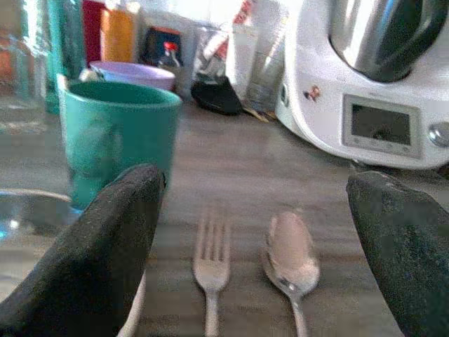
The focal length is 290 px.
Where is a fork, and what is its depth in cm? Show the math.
Pixel: (210, 269)
Edges: (193, 274), (229, 274)
Size in pixels = 229 − 193 = 36 px
Actual size ≈ 2.4 cm
Depth = focal length × actual size ÷ size in pixels = 290 × 2.4 ÷ 36 = 19.3 cm
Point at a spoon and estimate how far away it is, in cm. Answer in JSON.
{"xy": [292, 255], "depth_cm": 19.6}
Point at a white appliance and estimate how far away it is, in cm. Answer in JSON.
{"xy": [365, 97], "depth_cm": 43.8}
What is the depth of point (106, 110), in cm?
16.2
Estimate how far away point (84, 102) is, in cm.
16.2
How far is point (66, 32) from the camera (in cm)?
37.1
